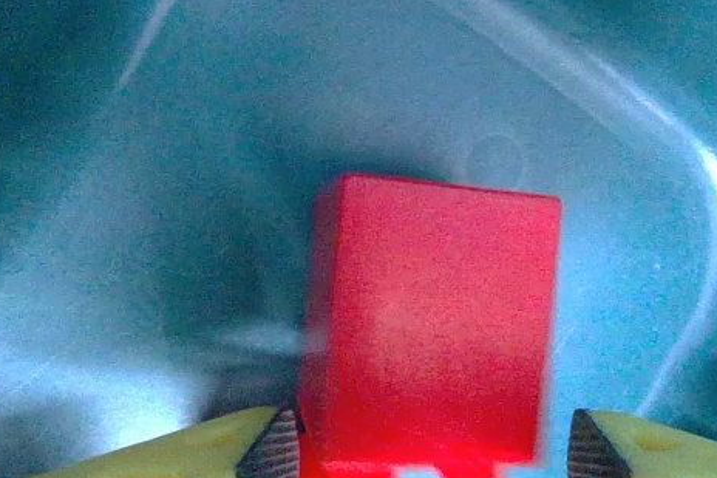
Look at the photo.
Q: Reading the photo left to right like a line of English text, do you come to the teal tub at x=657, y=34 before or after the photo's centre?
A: after
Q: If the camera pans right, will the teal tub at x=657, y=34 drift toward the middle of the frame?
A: yes
